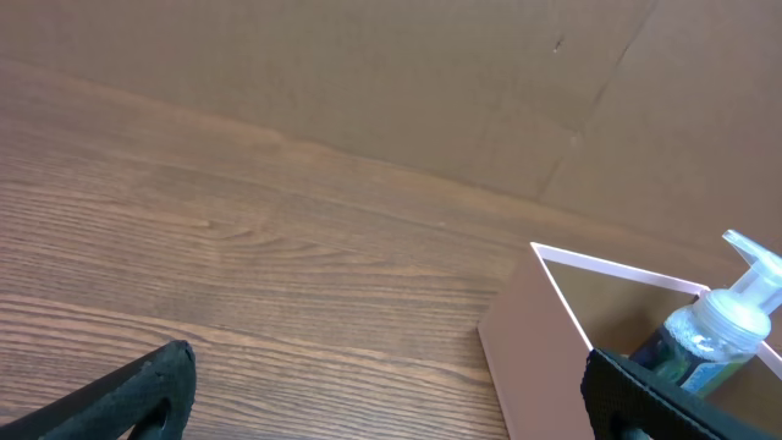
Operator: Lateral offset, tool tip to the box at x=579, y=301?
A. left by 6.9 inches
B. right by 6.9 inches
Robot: B
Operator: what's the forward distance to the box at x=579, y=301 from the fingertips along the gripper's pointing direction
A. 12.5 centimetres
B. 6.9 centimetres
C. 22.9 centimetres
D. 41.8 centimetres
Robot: C
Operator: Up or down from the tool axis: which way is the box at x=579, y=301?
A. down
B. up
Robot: A
